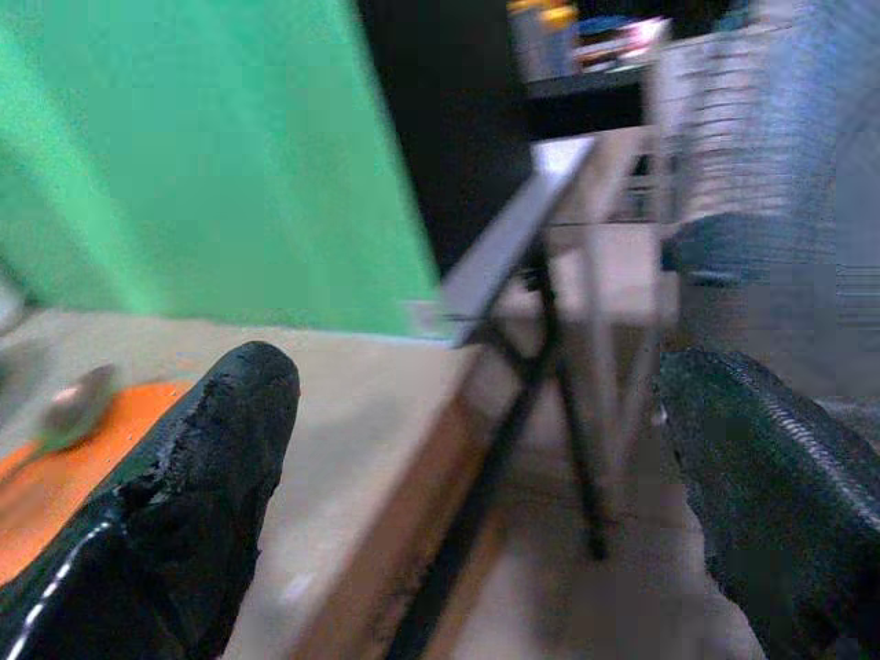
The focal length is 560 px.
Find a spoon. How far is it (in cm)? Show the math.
Position in the image: (69, 407)
Endpoints: (42, 415), (78, 443)
Size in the image = √((78 - 42)² + (443 - 415)²) = 46 px
Real size ≈ 3.0 cm
Depth = focal length × real size / size in the image = 560 × 3.0 / 46 = 36.5 cm
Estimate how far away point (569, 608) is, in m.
0.833
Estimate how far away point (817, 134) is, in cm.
28.5
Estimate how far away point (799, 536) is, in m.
0.064
